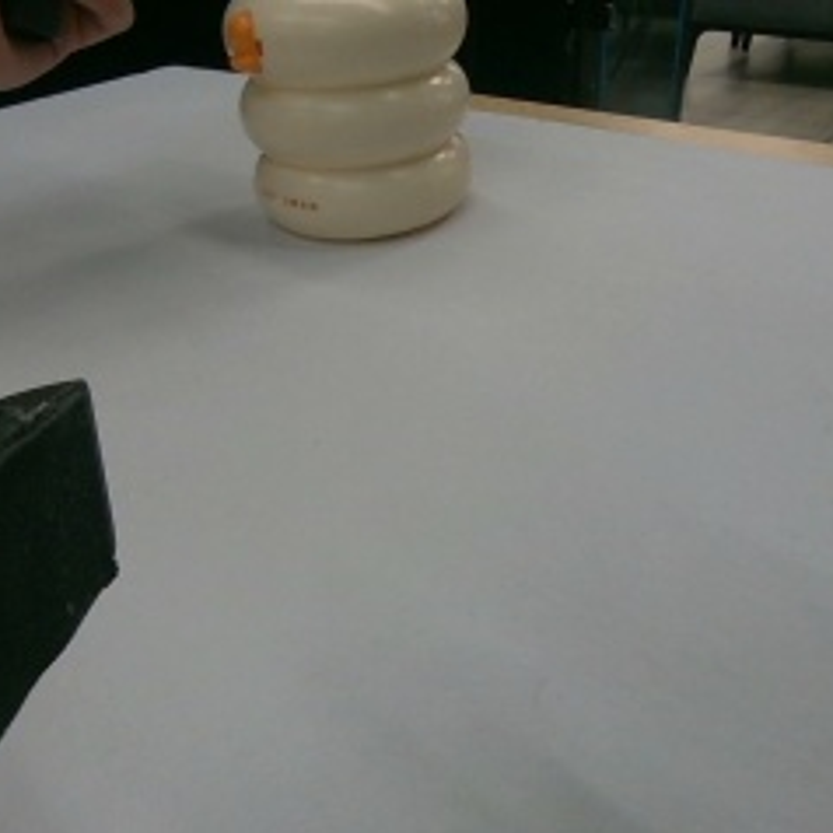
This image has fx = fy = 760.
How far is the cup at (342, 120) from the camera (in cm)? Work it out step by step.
Actual span ≈ 9.2 cm
Edge pixels: (243, 120), (460, 120)
Apparent span = 460 - 243 = 217 px
Distance from the camera = focal length * actual span / apparent span = 760 * 9.2 / 217 = 32.2 cm
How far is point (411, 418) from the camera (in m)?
0.232
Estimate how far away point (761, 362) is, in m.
0.243
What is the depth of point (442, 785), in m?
0.139
